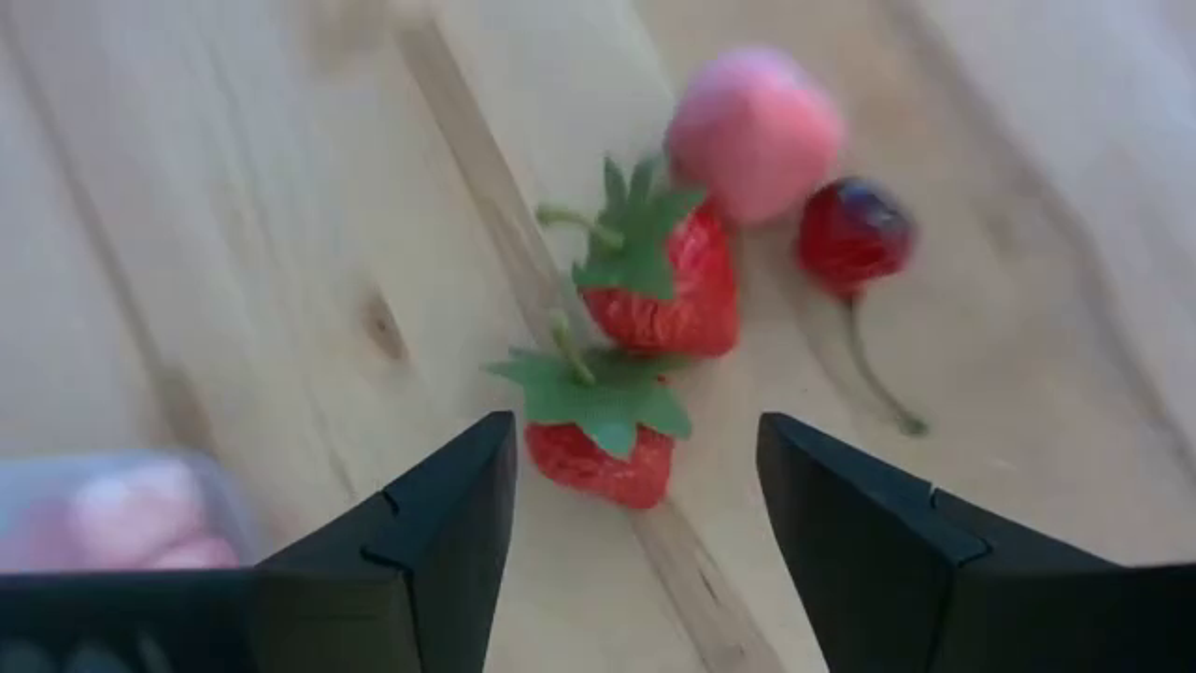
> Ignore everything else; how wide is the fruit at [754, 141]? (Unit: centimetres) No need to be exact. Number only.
3
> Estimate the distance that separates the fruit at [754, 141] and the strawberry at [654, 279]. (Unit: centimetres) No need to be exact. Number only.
3
